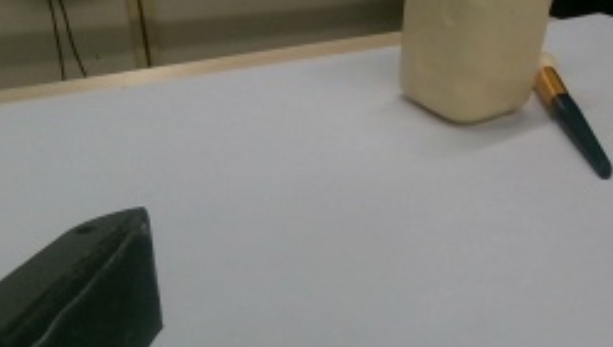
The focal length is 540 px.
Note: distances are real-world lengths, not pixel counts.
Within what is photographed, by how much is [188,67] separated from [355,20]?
1428 mm

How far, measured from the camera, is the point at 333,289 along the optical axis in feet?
0.766

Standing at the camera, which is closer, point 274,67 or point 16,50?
point 274,67

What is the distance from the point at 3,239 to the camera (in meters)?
0.267

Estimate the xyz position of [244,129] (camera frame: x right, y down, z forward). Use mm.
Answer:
(-41, -30, 370)

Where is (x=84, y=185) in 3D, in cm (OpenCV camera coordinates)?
(-12.2, 0.7, 30.8)

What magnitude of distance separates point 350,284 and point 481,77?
0.621 feet

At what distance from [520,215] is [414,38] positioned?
0.158 metres

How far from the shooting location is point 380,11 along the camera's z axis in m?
1.902

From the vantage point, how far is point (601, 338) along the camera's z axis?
8.06 inches

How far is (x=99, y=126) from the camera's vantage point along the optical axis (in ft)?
1.221

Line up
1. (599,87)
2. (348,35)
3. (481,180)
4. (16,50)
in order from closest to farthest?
(481,180) < (599,87) < (16,50) < (348,35)

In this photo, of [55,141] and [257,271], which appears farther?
[55,141]

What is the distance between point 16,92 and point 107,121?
0.510 feet

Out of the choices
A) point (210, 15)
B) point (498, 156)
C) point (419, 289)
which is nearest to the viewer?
point (419, 289)

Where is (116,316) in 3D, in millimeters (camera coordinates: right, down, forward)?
(-28, 21, 81)

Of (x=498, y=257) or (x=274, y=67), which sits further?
(x=274, y=67)

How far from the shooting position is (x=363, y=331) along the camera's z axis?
0.697 feet

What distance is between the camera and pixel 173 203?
11.54 inches

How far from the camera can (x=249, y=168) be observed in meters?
0.324

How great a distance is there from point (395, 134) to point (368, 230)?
4.52 inches

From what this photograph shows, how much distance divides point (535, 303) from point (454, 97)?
0.585ft

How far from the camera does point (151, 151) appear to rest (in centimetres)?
34.4
